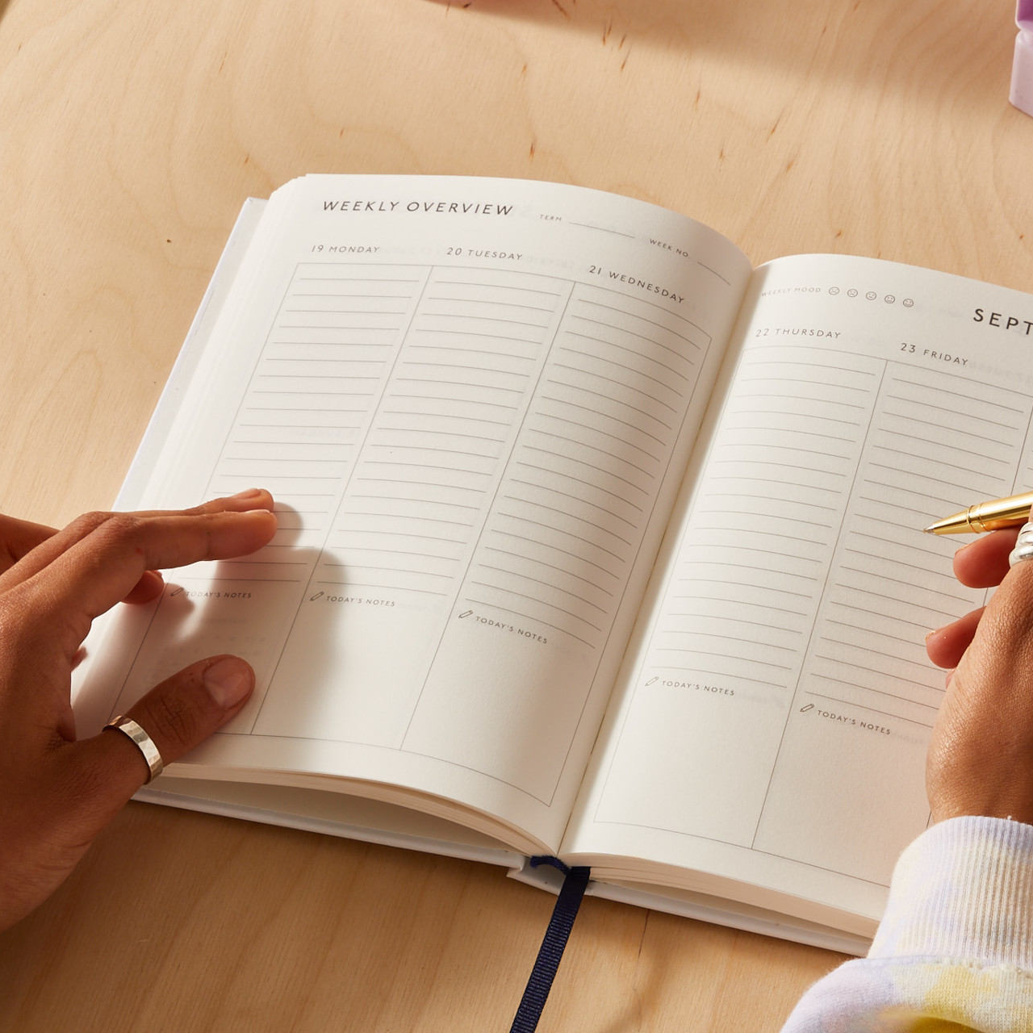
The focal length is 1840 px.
**Question:** Camera distance of the white sleeve cuff at pixel [999, 899]?
(A) 0.471 metres
(B) 1.161 metres
(C) 1.822 metres
(D) 0.739 metres
**Answer:** (A)

**Question:** Need to know how long the right page at pixel [847, 567] is before moving on.
(A) 0.130 metres
(B) 0.214 metres
**Answer:** (B)

**Question:** Taking depth into account, what's the distance between the left page at pixel [433, 483] and the open planner at pixel [604, 537]?
(A) 0.057 metres
(B) 0.031 metres
(C) 0.103 metres
(D) 0.186 metres
**Answer:** (A)

